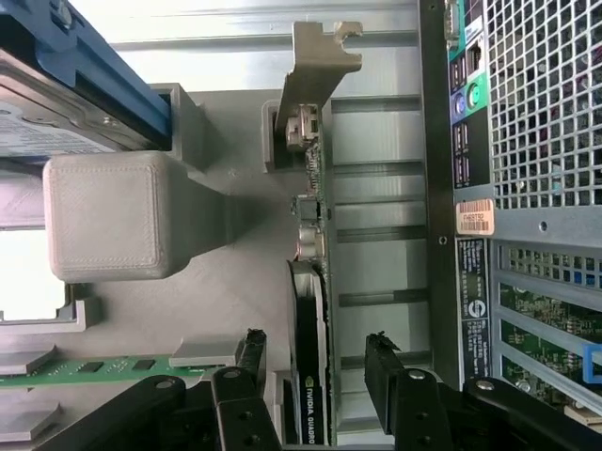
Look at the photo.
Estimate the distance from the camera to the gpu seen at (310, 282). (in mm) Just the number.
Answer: 149
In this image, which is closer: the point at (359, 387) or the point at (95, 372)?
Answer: point at (95, 372)
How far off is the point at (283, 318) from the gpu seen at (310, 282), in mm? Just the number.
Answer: 83
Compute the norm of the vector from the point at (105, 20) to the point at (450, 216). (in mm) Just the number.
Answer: 235
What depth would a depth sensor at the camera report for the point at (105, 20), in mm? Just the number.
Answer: 220
